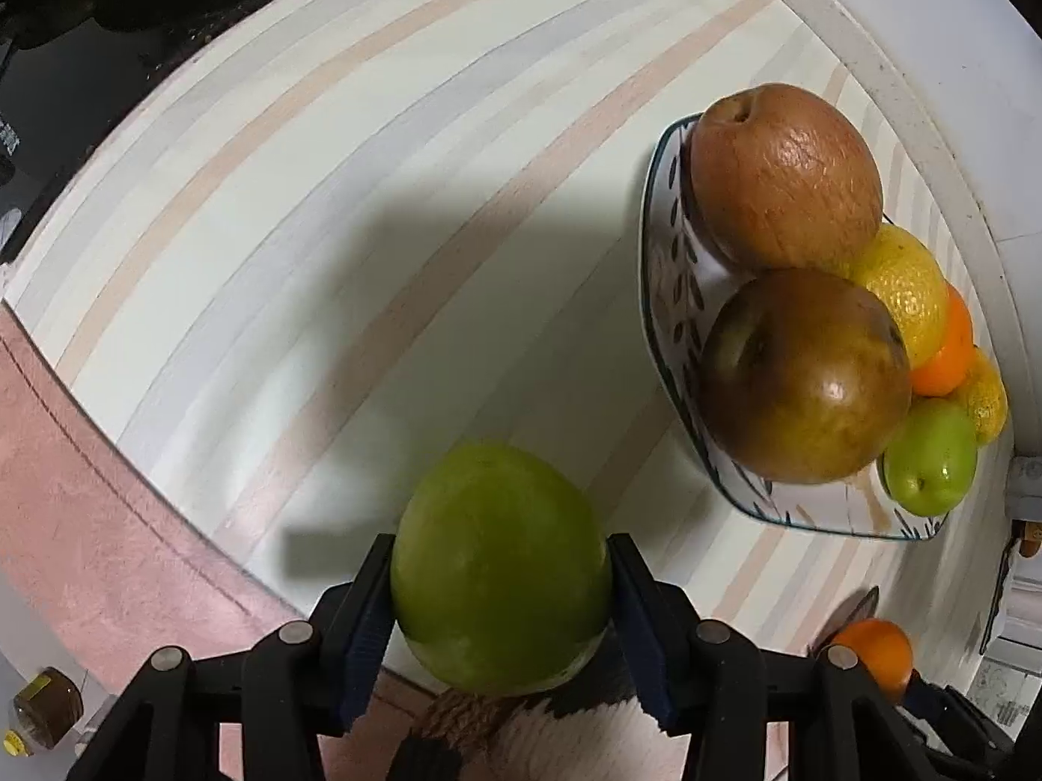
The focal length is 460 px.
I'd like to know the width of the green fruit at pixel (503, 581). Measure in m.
Looks like 0.048 m.
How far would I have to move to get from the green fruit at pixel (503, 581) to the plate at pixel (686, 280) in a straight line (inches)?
I'd say 4.4 in.
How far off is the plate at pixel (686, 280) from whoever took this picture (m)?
Estimated at 0.137 m.
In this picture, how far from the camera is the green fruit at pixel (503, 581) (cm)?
Its depth is about 8.5 cm.
